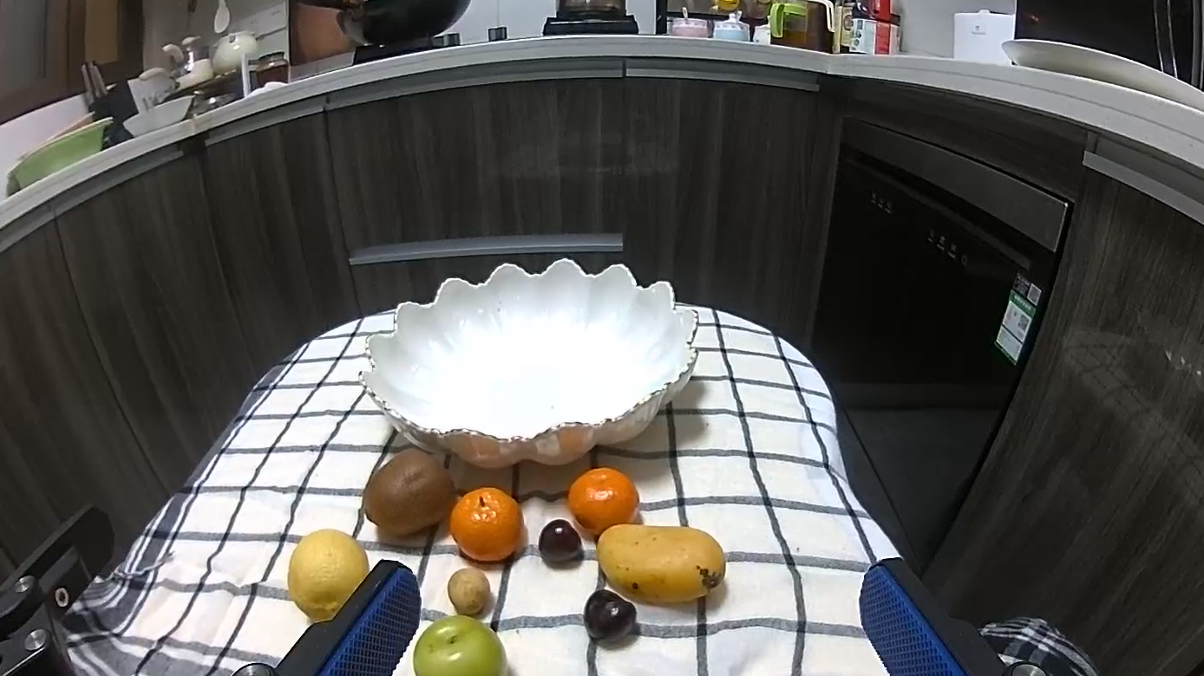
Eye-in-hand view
### How long is the yellow mango from one end to the other (centimeters)?
7.3 cm.

### Could you figure out which of the black appliance near column 941, row 254 and the yellow mango is farther away?
The black appliance.

### Which has the larger distance to the camera, the white scalloped bowl or the green apple?
The white scalloped bowl.

